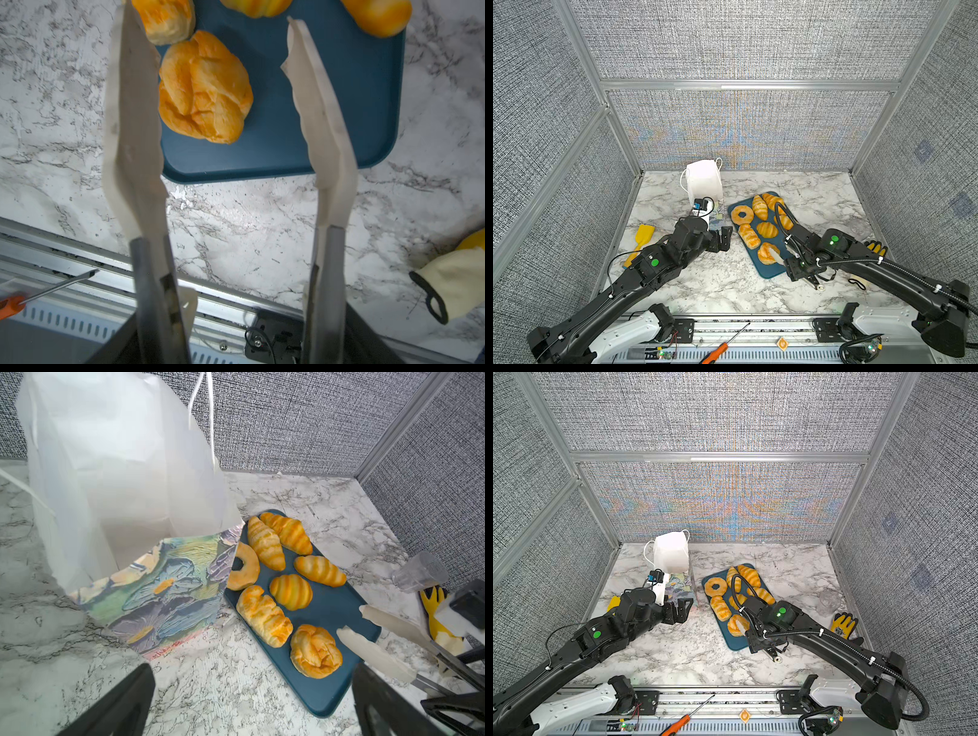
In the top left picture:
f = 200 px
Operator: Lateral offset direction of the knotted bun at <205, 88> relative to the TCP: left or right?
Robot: My answer: left.
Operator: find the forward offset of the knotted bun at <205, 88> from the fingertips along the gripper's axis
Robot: 12.8 cm more.
